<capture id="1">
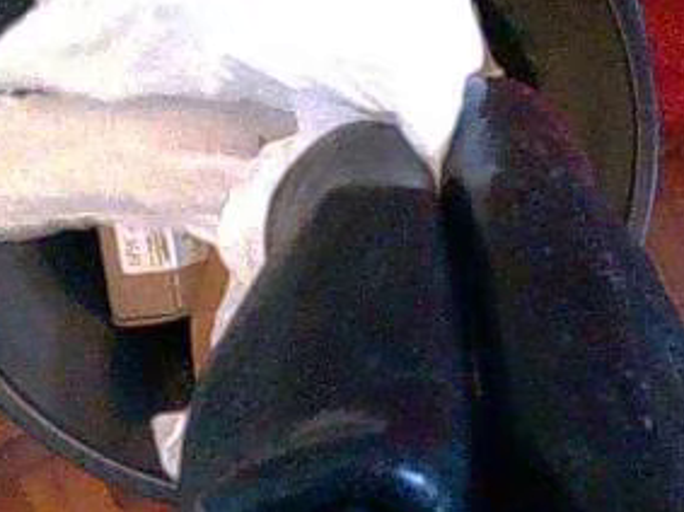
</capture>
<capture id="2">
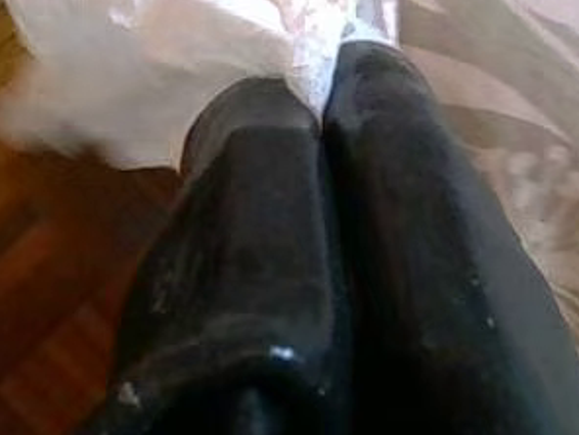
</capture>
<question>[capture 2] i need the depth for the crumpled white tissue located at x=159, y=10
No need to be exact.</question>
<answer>95 mm</answer>
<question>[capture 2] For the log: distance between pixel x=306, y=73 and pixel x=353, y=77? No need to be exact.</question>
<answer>5 mm</answer>
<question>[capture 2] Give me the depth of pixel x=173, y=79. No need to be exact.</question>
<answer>100 mm</answer>
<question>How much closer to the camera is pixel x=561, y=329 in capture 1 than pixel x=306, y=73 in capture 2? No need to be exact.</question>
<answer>22 mm</answer>
